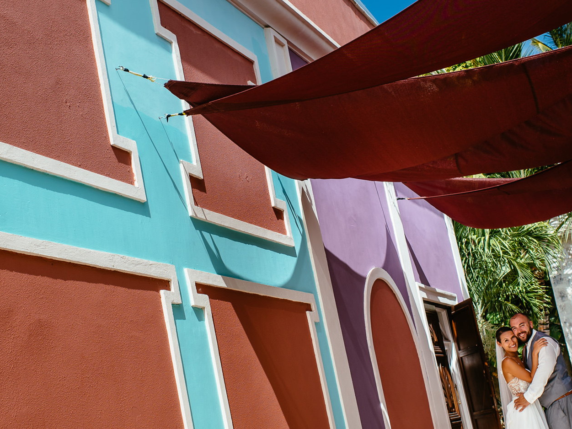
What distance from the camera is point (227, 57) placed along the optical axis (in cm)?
643

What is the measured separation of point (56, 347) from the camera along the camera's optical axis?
363cm

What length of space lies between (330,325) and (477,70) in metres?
2.86

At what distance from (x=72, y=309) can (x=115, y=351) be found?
14.5 inches

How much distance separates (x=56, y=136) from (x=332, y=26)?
549 centimetres

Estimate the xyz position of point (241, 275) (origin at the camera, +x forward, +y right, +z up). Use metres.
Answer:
(5.48, -0.30, -0.42)

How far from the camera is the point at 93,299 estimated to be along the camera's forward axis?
3.97 meters

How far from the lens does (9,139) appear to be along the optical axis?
3.78 m

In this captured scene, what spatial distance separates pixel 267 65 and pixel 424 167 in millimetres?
1917

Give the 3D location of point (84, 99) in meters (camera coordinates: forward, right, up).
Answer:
(4.45, -1.12, 0.64)

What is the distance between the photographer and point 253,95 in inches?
167

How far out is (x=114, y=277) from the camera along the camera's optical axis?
4170 mm

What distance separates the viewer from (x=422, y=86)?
4.51 meters

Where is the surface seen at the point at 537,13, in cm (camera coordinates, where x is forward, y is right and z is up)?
(384, 119, 95)

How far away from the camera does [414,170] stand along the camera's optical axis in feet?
19.4

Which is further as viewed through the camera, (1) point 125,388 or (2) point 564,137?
(2) point 564,137

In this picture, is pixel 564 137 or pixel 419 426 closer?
pixel 564 137

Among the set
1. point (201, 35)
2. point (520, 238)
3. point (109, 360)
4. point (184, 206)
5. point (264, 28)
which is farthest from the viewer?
point (520, 238)

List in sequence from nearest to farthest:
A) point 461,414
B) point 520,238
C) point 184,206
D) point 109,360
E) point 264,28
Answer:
point 109,360 < point 184,206 < point 264,28 < point 461,414 < point 520,238

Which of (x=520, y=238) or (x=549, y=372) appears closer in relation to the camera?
(x=549, y=372)

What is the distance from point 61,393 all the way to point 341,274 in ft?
13.3

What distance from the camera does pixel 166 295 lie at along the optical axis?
452 cm

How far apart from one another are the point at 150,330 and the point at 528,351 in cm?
334
